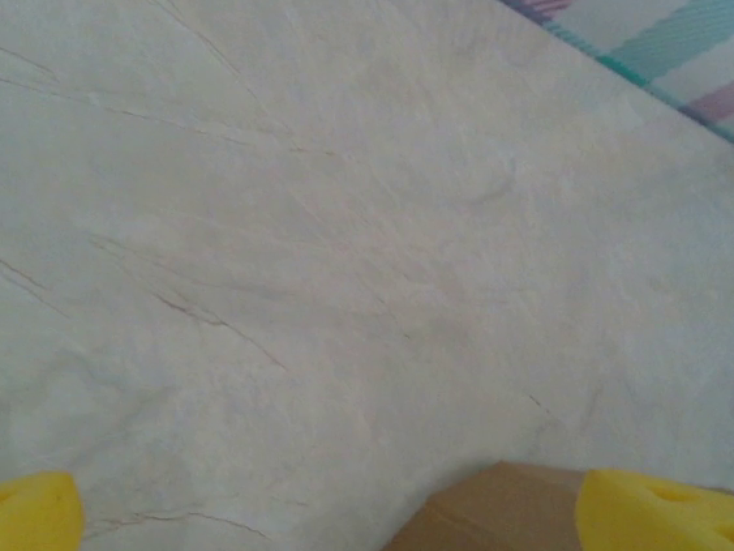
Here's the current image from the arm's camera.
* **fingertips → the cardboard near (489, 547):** 8.8 centimeters
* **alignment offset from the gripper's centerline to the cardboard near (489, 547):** 5.0 centimeters to the right and 6.2 centimeters down
